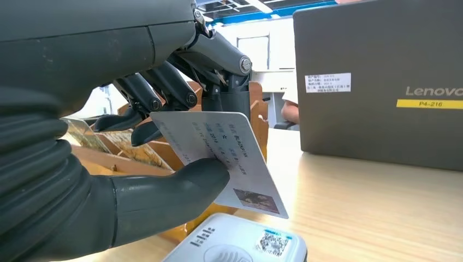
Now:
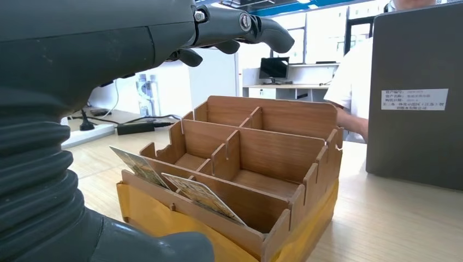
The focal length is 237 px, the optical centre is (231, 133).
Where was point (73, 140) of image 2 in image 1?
hidden
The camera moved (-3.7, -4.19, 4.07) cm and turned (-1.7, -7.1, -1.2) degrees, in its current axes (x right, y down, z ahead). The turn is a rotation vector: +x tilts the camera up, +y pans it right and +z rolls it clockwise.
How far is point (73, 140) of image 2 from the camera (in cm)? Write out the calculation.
Match in image 1: hidden, so can't triangulate
Depth by eye ≈ 61.6 cm
